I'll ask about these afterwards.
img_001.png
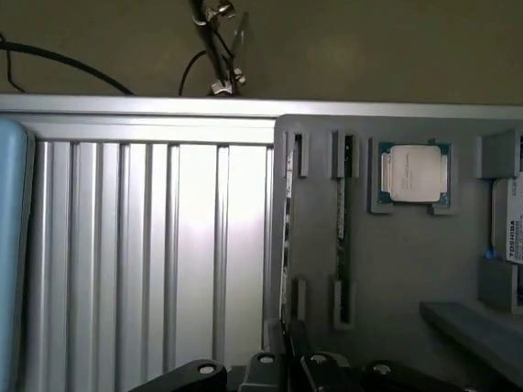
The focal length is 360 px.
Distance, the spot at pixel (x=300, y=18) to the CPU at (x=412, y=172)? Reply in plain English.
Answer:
In the real scene, the spot at pixel (x=300, y=18) and the CPU at (x=412, y=172) are separated by 106.1 cm, point to point.
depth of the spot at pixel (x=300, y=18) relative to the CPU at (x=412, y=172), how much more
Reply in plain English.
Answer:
Along the optical axis, the spot at pixel (x=300, y=18) is offset behind the CPU at (x=412, y=172) by 90.0 cm.
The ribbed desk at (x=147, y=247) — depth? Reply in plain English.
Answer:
Along the camera's viewing axis, the ribbed desk at (x=147, y=247) is 28.9 cm out.
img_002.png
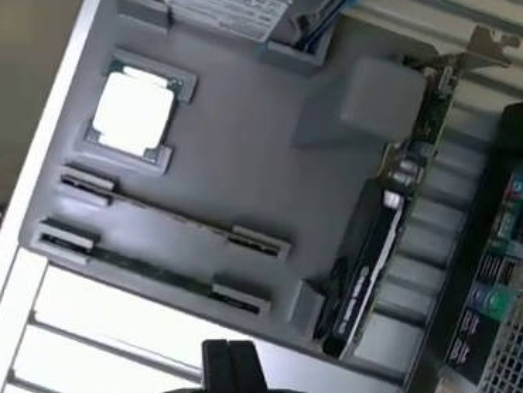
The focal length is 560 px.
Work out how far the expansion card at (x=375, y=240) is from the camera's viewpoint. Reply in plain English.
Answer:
The expansion card at (x=375, y=240) appears at a camera distance of 28.7 cm.
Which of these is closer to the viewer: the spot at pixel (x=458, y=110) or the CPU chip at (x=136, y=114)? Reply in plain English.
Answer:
When the spot at pixel (x=458, y=110) and the CPU chip at (x=136, y=114) are compared by distance to the camera, the closer is the CPU chip at (x=136, y=114).
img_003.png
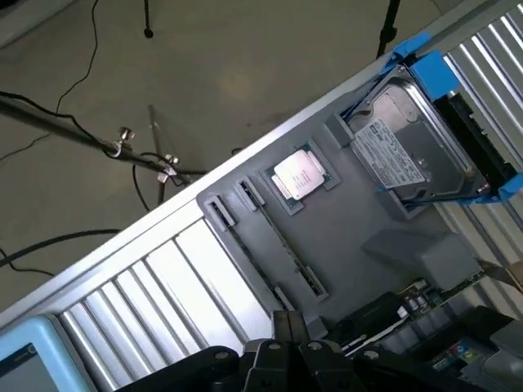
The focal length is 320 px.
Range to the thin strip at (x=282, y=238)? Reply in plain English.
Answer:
From the viewpoint of this photo, the thin strip at (x=282, y=238) is 32.3 cm away.
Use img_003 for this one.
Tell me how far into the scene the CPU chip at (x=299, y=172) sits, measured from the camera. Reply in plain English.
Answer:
The estimated depth of the CPU chip at (x=299, y=172) from the camera is 32.9 cm.
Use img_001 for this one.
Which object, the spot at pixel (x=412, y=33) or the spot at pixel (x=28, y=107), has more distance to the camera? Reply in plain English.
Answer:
Seen from the camera, of the spot at pixel (x=412, y=33) and the spot at pixel (x=28, y=107) the further one is the spot at pixel (x=412, y=33).
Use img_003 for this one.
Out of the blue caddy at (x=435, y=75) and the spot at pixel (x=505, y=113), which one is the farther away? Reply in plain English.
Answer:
Of the two, the blue caddy at (x=435, y=75) and the spot at pixel (x=505, y=113), the farther is the spot at pixel (x=505, y=113).
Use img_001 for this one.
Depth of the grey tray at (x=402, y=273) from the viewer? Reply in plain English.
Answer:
Seen from the camera, the grey tray at (x=402, y=273) lies at a depth of 28.1 cm.
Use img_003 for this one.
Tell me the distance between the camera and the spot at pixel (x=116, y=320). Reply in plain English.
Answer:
The distance from the camera to the spot at pixel (x=116, y=320) is 34.3 cm.
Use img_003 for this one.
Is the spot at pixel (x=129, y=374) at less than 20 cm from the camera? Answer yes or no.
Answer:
No
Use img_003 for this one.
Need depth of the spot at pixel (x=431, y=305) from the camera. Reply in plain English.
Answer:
Seen from the camera, the spot at pixel (x=431, y=305) lies at a depth of 25.6 cm.
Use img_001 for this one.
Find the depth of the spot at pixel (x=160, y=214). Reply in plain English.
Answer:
In camera coordinates, the spot at pixel (x=160, y=214) has a depth of 28.9 cm.
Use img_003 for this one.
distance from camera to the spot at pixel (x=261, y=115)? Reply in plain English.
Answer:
The camera depth at the spot at pixel (x=261, y=115) is 123.8 cm.
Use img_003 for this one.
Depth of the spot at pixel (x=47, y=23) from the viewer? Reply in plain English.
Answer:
Along the camera's viewing axis, the spot at pixel (x=47, y=23) is 126.3 cm out.
